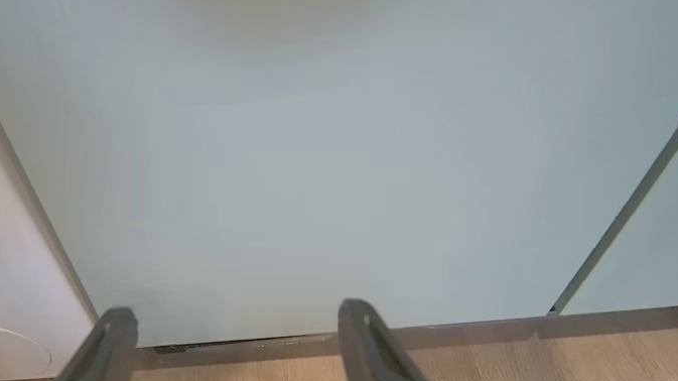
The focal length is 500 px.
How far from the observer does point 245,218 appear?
1.105 ft

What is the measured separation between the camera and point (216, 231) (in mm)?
341

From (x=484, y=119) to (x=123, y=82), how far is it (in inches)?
8.26

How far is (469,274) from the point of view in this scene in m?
0.437

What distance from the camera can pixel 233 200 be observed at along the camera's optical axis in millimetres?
324

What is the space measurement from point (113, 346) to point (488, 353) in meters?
0.547

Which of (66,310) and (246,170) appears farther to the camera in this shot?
(66,310)

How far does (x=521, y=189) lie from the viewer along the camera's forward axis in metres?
0.375

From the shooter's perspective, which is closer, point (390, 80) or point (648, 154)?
point (390, 80)

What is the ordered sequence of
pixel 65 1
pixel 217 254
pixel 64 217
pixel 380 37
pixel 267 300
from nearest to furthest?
pixel 65 1
pixel 380 37
pixel 64 217
pixel 217 254
pixel 267 300

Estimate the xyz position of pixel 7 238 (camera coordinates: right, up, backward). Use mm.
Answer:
(-228, -31, -304)

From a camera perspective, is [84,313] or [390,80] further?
[84,313]

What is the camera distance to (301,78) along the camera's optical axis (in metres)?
0.275

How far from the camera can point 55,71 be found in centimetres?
23.8

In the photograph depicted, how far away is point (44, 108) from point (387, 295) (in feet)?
1.009

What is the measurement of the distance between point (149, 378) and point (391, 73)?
0.405 m

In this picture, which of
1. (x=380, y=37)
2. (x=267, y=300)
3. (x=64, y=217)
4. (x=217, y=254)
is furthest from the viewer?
(x=267, y=300)

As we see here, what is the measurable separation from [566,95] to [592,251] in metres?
0.178

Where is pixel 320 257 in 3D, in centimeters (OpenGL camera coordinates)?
(-1.4, -5.2, -38.3)

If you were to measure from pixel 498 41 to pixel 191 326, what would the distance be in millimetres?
316

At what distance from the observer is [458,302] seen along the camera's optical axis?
46.8 cm

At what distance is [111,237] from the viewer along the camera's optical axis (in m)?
0.324

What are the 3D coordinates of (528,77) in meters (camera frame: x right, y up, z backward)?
(0.103, 0.062, -0.309)
